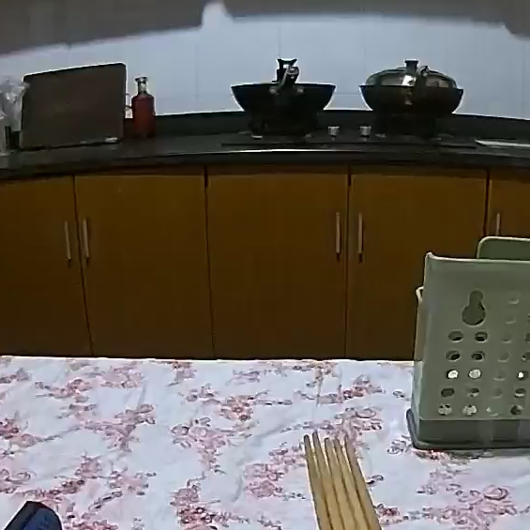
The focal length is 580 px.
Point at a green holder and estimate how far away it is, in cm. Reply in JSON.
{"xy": [508, 348], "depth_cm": 37.9}
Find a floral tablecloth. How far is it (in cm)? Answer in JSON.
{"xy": [138, 442], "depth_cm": 41.3}
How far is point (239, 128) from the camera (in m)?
1.968
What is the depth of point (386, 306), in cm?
161.6
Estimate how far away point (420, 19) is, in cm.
182.0
